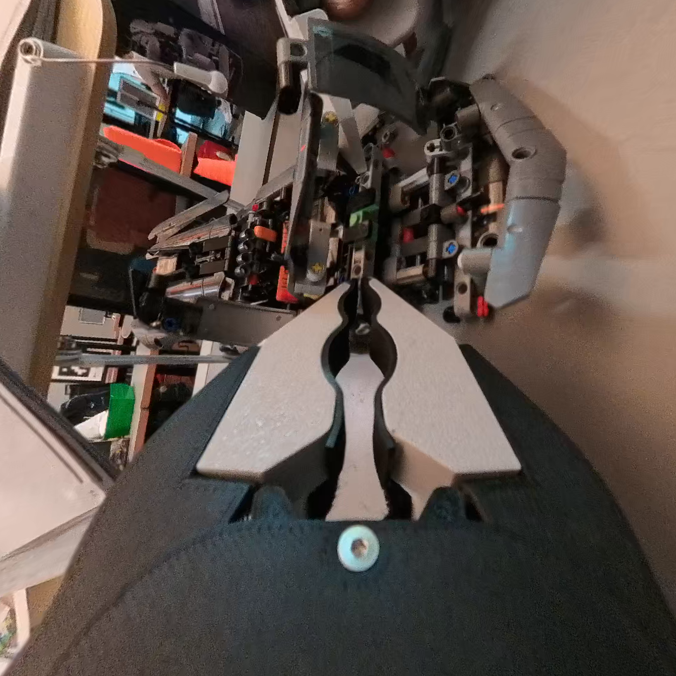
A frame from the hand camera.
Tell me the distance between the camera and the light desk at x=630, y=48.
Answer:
100 mm.
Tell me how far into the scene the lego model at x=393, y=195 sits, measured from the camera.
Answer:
152 mm.
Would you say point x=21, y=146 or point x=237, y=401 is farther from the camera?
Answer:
Point x=21, y=146.
